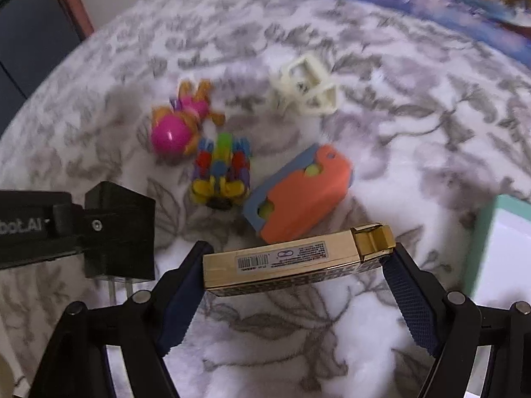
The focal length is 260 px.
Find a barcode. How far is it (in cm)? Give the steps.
Position in the image: (248, 262)
Endpoints: (237, 264), (268, 259)
Size in pixels = √((268 − 237)² + (264 − 259)²) = 31 px
Actual size ≈ 1.2 cm
Depth = focal length × actual size / size in pixels = 260 × 1.2 / 31 = 10.1 cm
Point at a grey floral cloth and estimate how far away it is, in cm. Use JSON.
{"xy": [442, 125], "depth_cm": 18.9}
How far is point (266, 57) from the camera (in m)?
0.230
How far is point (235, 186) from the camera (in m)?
0.149
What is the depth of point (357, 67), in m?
0.225
